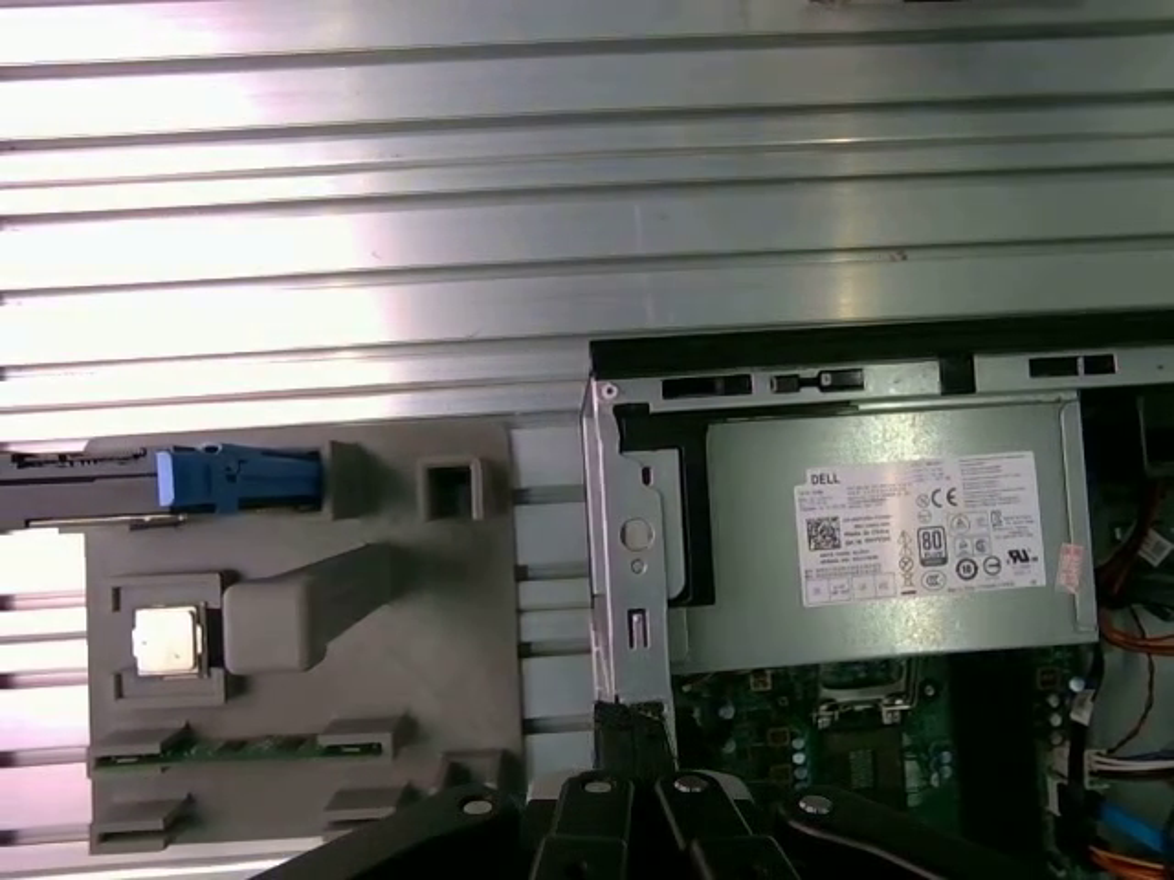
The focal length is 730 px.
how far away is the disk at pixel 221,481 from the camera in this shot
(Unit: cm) Around 23.9 cm.
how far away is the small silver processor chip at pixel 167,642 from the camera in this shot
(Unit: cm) Around 35.1 cm.
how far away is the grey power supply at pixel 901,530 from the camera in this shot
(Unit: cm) Around 22.3 cm.
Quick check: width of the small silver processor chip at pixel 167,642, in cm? About 3.4 cm across.
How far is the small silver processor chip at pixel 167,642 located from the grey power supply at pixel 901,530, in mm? Best guess: 335 mm.
